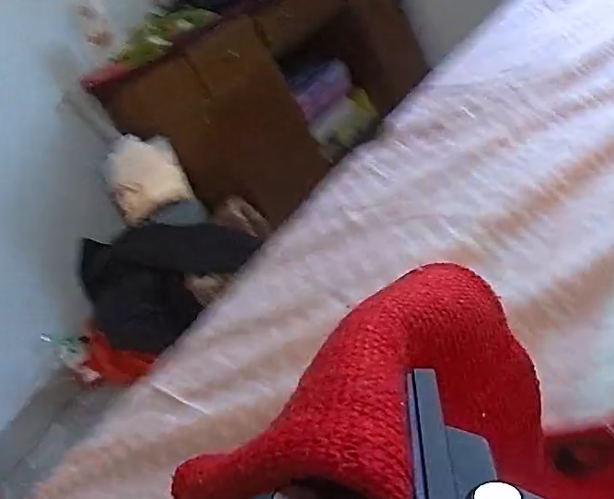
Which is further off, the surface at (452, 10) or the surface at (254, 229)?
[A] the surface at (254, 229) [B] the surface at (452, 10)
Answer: [B] the surface at (452, 10)
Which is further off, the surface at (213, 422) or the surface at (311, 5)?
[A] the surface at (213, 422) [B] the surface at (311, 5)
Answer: [B] the surface at (311, 5)
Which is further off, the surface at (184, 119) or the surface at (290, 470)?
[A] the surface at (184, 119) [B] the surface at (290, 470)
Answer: [A] the surface at (184, 119)
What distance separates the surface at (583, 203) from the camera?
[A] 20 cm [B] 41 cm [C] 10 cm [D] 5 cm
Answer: [B] 41 cm
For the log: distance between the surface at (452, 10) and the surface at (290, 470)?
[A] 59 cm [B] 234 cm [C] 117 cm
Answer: [B] 234 cm
